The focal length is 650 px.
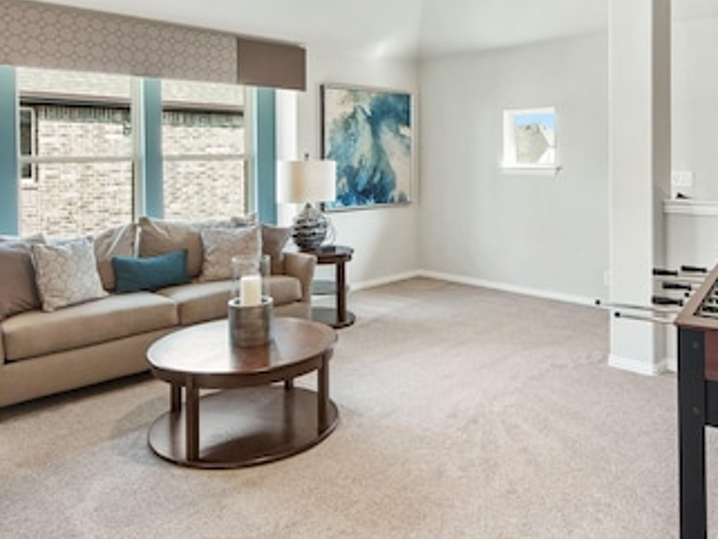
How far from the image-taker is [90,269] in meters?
3.94

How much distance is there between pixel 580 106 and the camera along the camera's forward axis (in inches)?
214

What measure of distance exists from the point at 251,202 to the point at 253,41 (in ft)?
4.50

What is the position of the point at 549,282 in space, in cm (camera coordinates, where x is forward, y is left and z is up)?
(589, -175, -11)

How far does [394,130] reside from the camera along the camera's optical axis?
257 inches

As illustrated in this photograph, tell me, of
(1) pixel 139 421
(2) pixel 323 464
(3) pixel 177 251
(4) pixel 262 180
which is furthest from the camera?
(4) pixel 262 180

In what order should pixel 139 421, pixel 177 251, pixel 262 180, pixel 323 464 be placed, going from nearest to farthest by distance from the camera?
1. pixel 323 464
2. pixel 139 421
3. pixel 177 251
4. pixel 262 180

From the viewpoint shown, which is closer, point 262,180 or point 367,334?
point 367,334

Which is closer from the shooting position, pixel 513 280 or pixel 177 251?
pixel 177 251

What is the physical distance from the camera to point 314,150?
19.1ft

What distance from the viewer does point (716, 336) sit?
1.78 metres

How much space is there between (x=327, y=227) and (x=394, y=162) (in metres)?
1.69

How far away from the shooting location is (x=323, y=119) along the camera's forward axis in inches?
230

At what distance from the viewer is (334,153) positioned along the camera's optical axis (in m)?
5.98

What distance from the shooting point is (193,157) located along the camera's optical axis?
17.5 feet

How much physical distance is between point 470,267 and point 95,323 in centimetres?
390

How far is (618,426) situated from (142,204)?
3.72 m

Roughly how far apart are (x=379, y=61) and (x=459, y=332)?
3004mm

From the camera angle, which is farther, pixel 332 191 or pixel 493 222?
pixel 493 222

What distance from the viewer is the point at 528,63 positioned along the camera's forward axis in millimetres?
5777

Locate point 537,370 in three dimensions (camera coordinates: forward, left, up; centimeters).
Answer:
(390, -108, -59)

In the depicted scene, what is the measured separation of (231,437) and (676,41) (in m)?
4.46

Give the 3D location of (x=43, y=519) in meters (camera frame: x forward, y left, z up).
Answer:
(2.52, 1.11, -0.88)
